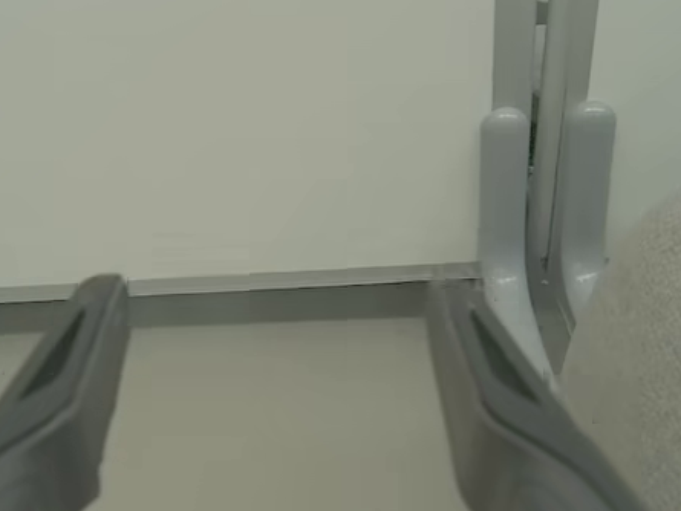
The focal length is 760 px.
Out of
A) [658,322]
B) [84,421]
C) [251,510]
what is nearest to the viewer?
[84,421]

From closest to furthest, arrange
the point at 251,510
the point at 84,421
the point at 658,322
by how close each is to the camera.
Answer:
1. the point at 84,421
2. the point at 658,322
3. the point at 251,510

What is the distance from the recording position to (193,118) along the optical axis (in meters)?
0.658

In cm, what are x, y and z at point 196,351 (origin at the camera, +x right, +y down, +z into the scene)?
(-15.1, 10.1, 77.6)

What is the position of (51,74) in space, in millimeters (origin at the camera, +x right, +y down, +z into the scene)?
(-255, -160, 633)

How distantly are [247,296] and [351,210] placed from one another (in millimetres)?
196

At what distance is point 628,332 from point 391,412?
14.41 inches

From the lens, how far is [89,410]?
0.289ft

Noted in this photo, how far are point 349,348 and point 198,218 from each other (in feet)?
0.656

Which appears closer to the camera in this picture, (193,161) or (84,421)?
(84,421)

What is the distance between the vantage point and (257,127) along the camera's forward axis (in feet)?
2.179

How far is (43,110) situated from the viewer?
0.653 meters

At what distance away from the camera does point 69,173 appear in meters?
0.689

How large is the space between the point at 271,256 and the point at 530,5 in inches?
12.71

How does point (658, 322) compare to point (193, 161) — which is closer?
point (658, 322)

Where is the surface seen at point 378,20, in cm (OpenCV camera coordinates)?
(3.0, -19.0, 61.2)

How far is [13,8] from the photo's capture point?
599 millimetres

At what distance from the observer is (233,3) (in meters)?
0.602

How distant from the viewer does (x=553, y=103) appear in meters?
0.651

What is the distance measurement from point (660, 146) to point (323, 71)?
295 millimetres

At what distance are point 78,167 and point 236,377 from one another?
256 millimetres

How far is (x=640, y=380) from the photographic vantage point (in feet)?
1.077
